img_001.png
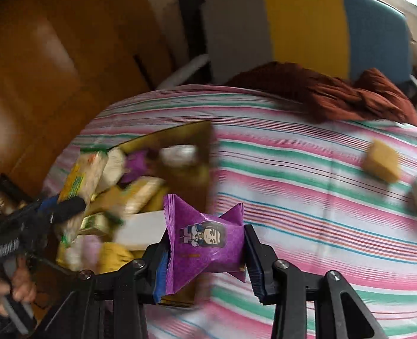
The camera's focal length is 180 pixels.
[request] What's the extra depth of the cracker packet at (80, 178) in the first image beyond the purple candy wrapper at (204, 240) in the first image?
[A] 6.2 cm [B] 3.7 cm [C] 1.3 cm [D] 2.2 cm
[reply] [A]
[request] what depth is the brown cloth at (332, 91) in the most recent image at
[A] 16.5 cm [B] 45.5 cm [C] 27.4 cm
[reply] [C]
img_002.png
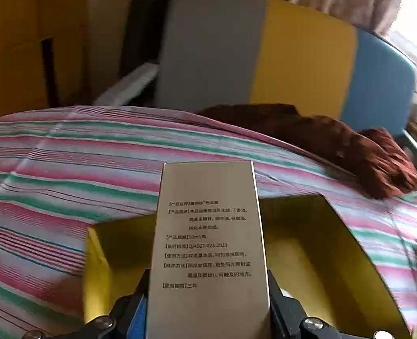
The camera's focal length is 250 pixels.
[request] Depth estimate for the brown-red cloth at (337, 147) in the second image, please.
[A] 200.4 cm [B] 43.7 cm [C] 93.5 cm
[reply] [B]
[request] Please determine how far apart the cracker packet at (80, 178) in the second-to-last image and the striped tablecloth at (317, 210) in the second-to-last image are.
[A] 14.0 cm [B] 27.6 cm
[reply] [B]
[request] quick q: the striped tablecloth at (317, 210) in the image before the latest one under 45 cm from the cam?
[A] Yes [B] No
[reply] [A]
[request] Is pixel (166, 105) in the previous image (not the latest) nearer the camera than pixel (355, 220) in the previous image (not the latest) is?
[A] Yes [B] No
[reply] [B]
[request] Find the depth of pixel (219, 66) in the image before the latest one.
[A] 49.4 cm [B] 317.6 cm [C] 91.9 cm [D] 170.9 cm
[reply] [C]
